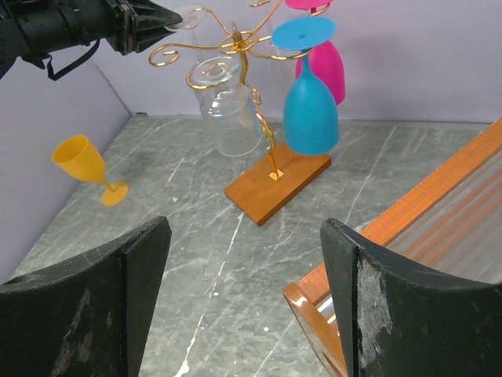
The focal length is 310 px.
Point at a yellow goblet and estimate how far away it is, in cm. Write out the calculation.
Location: (75, 156)
Edge pixels: (63, 143), (121, 200)
Apparent size = sqrt((121 - 63)**2 + (200 - 143)**2) = 81 px
Real size ~ 18.3 cm
Depth = focal length * real size / apparent size = 310 * 18.3 / 81 = 70.0 cm
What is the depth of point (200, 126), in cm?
86.1
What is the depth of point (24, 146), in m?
0.73
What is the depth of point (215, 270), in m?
0.58
